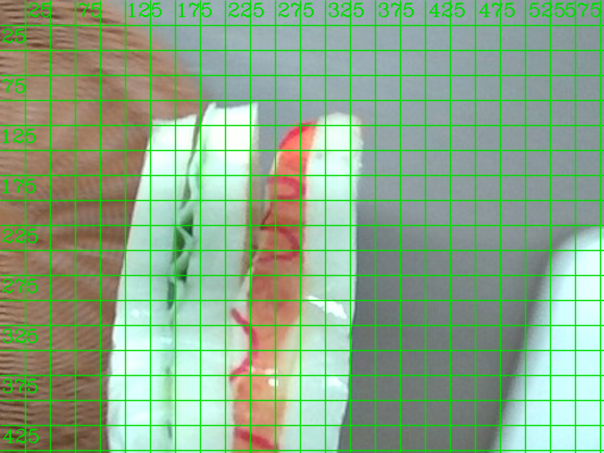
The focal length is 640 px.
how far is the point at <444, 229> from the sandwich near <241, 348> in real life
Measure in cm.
roughly 30.5 centimeters

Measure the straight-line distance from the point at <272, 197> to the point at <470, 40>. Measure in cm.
roughly 29.3 centimeters

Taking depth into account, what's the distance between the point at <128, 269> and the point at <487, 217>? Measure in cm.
roughly 31.6 centimeters

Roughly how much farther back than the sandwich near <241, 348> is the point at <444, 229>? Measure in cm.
roughly 28.7 centimeters

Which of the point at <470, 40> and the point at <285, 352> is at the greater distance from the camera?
the point at <470, 40>

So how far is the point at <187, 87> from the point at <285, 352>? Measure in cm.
roughly 23.8 centimeters

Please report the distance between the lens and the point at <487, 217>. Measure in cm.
roughly 40.4 centimeters

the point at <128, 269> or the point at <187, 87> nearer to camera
the point at <128, 269>

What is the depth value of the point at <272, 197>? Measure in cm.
roughly 13.4 centimeters

